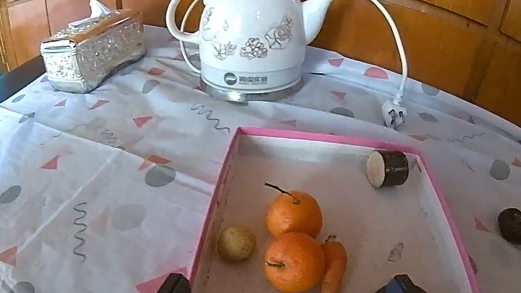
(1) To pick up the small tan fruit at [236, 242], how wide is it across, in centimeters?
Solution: approximately 3 centimeters
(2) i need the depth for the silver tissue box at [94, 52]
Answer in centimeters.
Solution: approximately 38 centimeters
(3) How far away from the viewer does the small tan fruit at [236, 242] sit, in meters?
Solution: approximately 0.20 meters
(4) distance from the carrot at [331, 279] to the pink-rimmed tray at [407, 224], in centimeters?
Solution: approximately 10 centimeters
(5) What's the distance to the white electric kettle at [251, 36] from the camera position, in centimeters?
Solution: approximately 33 centimeters
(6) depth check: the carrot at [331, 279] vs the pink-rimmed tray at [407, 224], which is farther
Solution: the pink-rimmed tray
